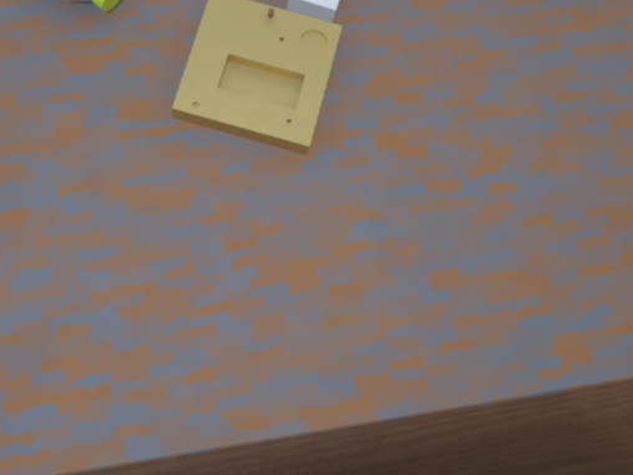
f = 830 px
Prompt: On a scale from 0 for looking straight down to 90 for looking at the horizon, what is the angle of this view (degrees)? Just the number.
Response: 15

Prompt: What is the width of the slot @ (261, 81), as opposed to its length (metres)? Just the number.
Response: 0.037

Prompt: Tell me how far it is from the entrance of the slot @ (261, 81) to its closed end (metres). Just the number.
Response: 0.016

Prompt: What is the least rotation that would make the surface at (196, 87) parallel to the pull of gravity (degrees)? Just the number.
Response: 90

